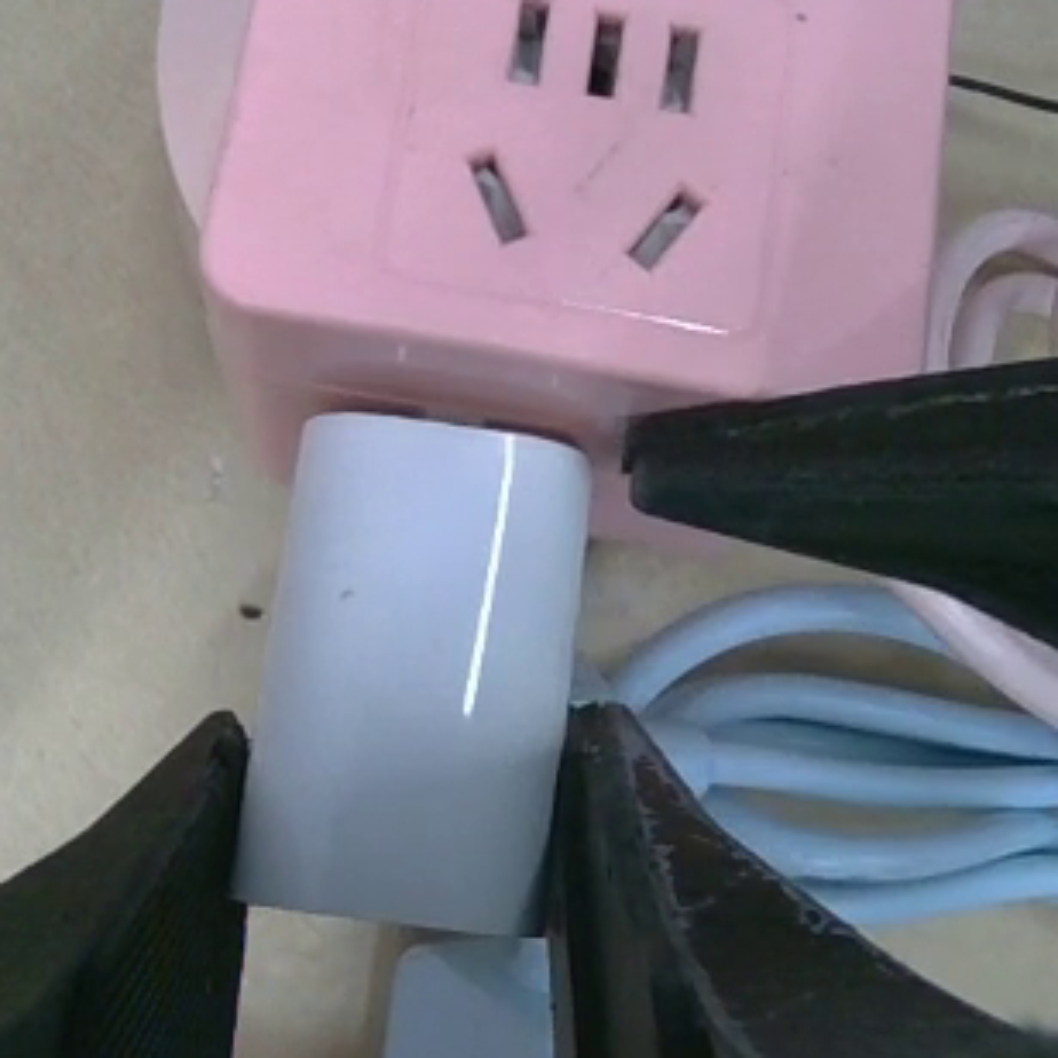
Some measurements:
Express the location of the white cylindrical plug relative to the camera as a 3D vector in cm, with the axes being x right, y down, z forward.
(-0.7, 1.8, 12.2)
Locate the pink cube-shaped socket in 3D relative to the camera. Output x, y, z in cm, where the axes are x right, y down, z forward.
(0.6, -2.4, 11.9)
